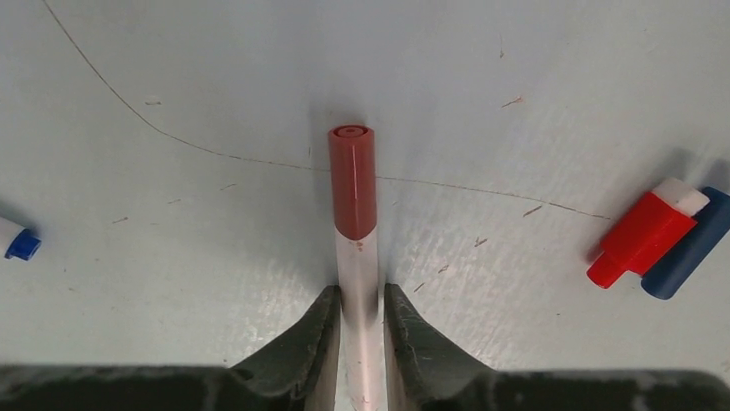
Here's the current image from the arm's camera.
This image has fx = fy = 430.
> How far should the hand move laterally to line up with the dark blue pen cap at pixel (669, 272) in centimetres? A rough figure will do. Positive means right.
11
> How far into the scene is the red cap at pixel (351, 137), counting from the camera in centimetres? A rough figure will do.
11
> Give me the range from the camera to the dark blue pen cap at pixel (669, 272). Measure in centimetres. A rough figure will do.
15
